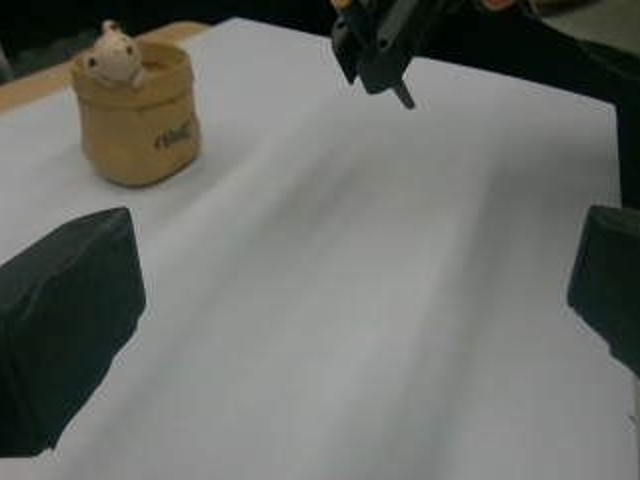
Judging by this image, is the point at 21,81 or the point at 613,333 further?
the point at 21,81

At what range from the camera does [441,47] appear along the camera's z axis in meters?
0.577

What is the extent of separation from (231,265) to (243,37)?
1.403ft

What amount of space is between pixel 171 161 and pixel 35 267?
0.874 feet

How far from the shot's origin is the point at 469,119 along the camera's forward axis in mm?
434

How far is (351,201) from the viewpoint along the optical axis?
321mm

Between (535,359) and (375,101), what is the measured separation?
1.021 ft

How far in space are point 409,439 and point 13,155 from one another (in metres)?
0.353

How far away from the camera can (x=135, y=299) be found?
0.078m

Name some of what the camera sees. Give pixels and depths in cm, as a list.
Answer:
- small tan pot [137,121]: 28.2 cm

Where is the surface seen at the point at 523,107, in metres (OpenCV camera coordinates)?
(0.219, -0.144, 0.463)

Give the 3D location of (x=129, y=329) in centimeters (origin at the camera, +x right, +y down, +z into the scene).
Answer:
(-3.3, 1.5, 7.6)

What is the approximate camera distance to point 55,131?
371 millimetres

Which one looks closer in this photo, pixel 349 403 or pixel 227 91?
pixel 349 403

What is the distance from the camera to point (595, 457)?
0.624 ft

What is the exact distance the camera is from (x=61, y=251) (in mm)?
65

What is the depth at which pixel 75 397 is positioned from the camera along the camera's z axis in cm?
6.3

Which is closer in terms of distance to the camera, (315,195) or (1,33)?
(315,195)
